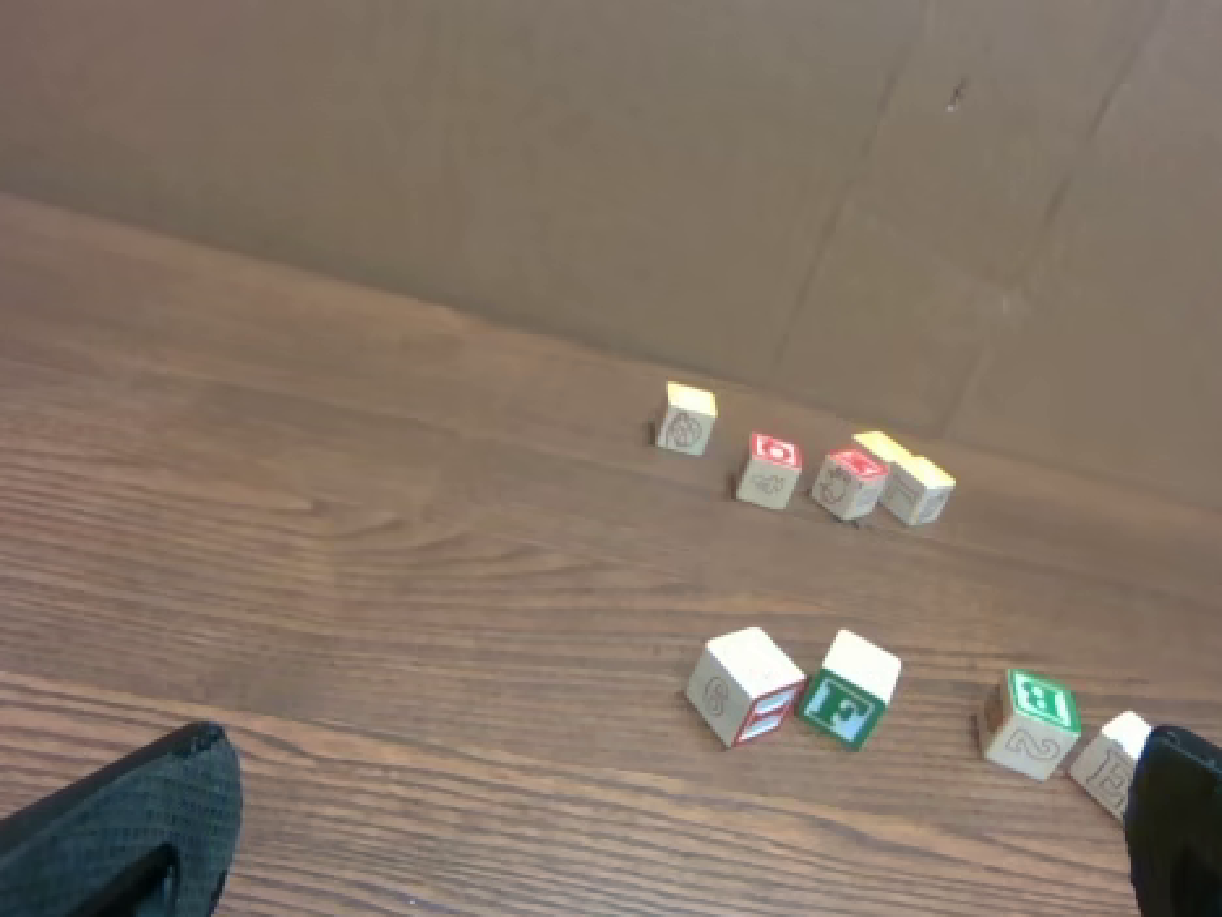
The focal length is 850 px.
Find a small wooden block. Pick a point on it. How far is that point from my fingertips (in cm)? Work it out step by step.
Where the fingertips would meet: pixel (664, 772), depth ≈ 9.5 cm
Small wooden block: pixel (852, 693), depth ≈ 33.7 cm
Forward = object depth - fingertip depth = 33.7 - 9.5 = 24.2 cm
Right of the fingertips ≈ 7.2 cm
Down from the fingertips ≈ 5.4 cm
Total distance = sqrt(forward^2 + right^2 + down^2) = sqrt(24.2^2 + 7.2^2 + 5.4^2) = 25.8 cm
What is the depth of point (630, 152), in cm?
55.8
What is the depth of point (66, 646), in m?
0.276
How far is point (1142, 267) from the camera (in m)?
0.606
